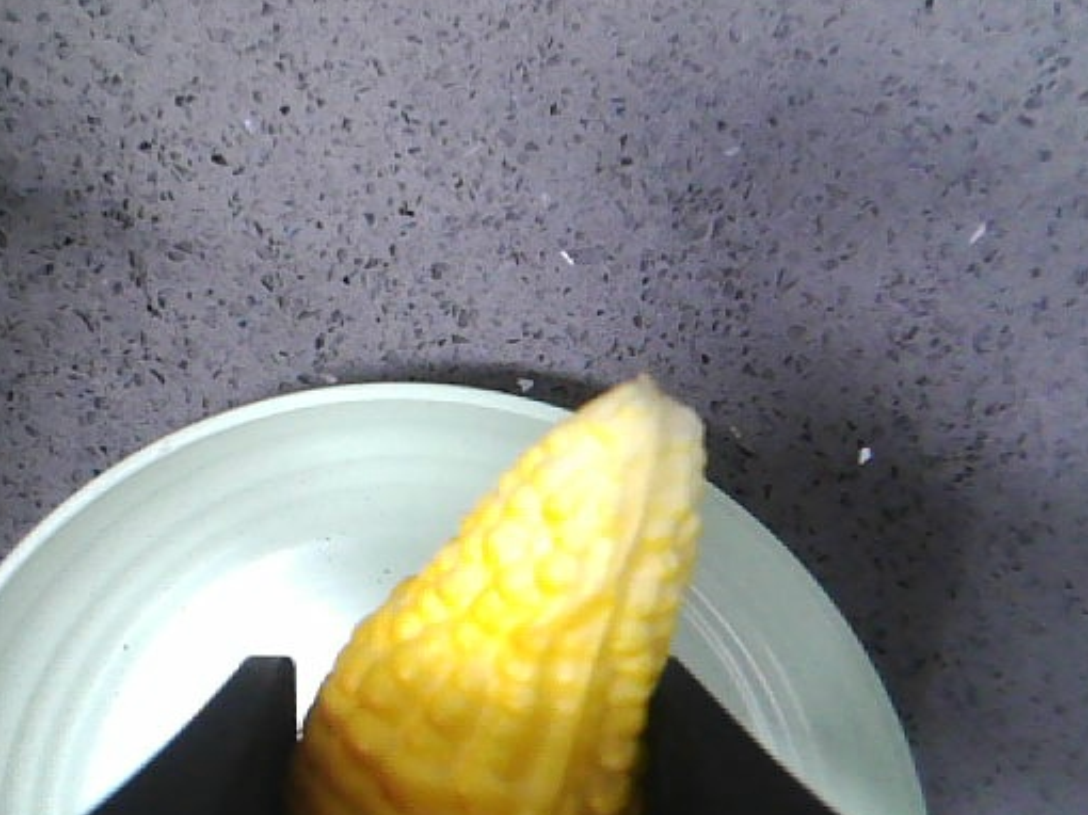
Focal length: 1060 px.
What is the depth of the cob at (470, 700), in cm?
10.4
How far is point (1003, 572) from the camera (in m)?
0.226
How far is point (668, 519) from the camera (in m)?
0.102
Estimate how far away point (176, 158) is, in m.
0.230
